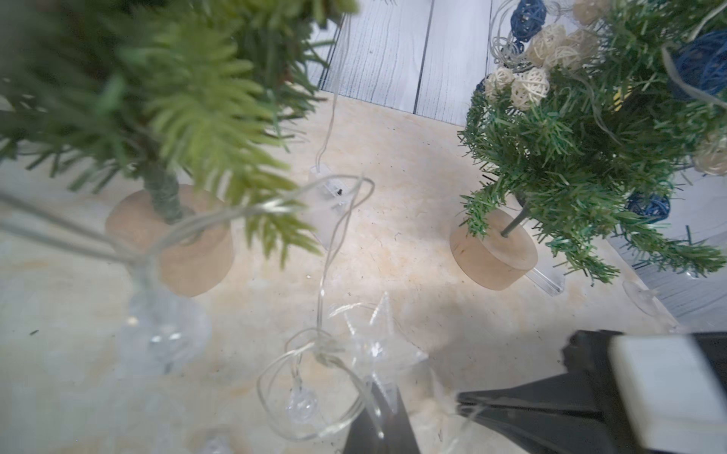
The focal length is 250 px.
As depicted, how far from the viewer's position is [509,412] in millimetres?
153

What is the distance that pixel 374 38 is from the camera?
0.499 meters

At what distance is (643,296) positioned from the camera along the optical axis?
475 millimetres

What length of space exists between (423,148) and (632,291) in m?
0.470

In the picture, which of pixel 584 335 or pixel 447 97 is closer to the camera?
pixel 584 335

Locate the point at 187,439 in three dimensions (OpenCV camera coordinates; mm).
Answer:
(-119, 119, 162)

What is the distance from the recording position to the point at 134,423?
6.22 inches

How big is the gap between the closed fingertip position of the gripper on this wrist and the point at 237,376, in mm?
146

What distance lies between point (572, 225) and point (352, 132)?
35.1cm

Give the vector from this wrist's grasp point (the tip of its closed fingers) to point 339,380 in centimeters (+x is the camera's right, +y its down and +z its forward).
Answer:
(-2.8, 5.9, 11.8)

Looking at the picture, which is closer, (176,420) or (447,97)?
(176,420)

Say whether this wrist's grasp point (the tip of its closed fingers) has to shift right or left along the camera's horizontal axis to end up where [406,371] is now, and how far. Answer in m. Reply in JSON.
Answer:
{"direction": "right", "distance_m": 0.032}

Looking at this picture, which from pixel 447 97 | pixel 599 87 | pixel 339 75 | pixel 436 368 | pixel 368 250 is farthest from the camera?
pixel 447 97

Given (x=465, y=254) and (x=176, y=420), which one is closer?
(x=176, y=420)

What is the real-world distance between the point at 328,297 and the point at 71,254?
203 mm

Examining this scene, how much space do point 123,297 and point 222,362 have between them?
0.292 ft

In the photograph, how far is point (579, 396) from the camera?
14.3 cm

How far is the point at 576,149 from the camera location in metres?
0.206

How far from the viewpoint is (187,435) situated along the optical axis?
163 mm

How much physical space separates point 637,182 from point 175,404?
36.0cm

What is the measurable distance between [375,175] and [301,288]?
0.718ft

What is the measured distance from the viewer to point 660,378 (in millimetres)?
95

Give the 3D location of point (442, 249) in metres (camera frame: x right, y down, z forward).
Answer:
(0.098, 0.011, 0.356)

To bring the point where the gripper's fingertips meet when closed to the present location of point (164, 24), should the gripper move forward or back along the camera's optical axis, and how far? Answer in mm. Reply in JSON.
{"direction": "back", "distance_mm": 23}

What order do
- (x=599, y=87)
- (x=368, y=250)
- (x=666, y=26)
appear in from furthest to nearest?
(x=368, y=250) → (x=599, y=87) → (x=666, y=26)

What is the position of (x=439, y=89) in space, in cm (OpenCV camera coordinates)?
(16.2, -34.0, 60.8)

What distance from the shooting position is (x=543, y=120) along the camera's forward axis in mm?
202
